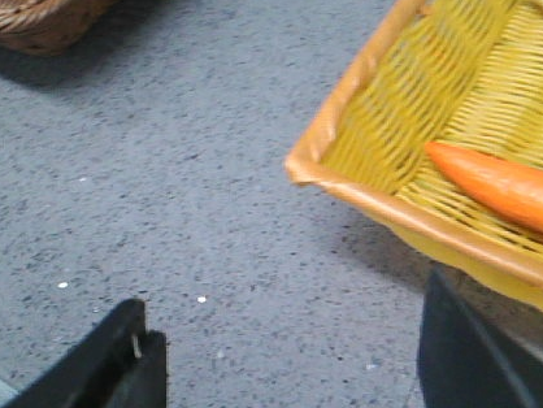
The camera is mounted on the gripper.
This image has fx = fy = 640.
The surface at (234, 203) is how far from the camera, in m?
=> around 0.354 m
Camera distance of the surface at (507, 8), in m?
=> around 0.404 m
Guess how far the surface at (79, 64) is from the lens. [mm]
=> around 423 mm
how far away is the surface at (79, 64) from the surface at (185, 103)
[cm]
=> around 8.3 cm
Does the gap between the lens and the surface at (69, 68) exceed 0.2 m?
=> yes
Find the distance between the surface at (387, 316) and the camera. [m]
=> around 0.312 m
